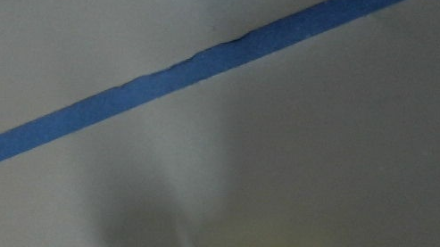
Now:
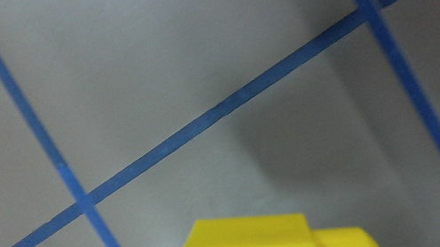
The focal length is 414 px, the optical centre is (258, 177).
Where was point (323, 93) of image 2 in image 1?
out of view
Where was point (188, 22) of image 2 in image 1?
out of view
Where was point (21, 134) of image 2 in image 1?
out of view
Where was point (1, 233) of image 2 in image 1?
out of view
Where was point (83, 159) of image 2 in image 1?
out of view
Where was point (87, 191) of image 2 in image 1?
out of view
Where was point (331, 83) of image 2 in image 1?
out of view
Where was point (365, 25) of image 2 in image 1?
out of view
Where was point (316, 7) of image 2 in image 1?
out of view
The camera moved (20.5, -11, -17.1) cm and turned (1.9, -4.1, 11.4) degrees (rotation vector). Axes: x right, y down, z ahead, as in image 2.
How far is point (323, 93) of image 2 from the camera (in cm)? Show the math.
Same point in image 1: out of view, so can't triangulate
Depth: about 28.4 cm
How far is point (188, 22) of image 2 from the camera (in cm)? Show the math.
Same point in image 1: out of view, so can't triangulate
Depth: about 28.6 cm
